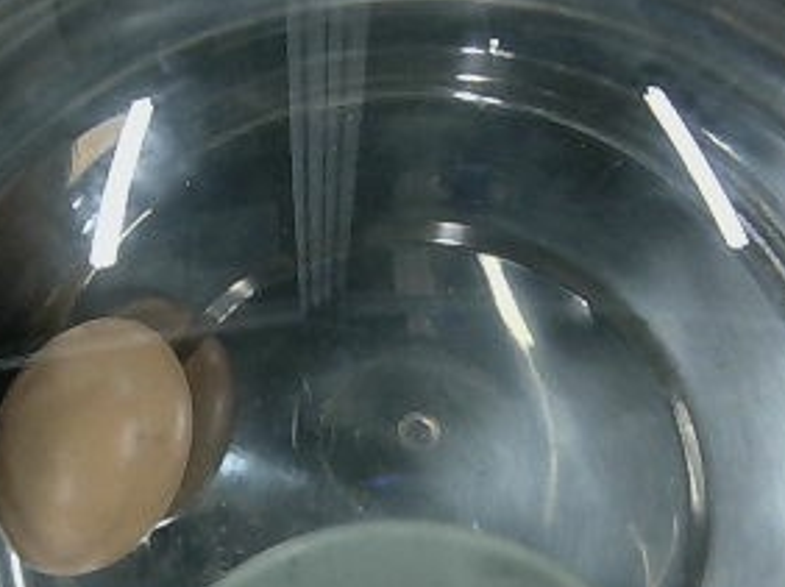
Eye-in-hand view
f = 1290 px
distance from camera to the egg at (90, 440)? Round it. 0.27m.
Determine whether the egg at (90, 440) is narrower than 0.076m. Yes.
